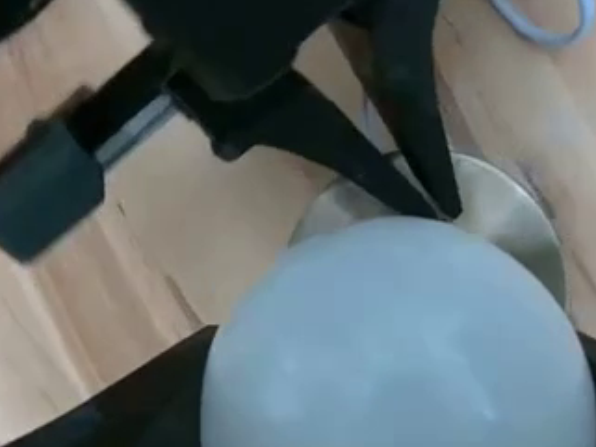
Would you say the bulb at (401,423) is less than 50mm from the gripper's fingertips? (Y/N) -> Y
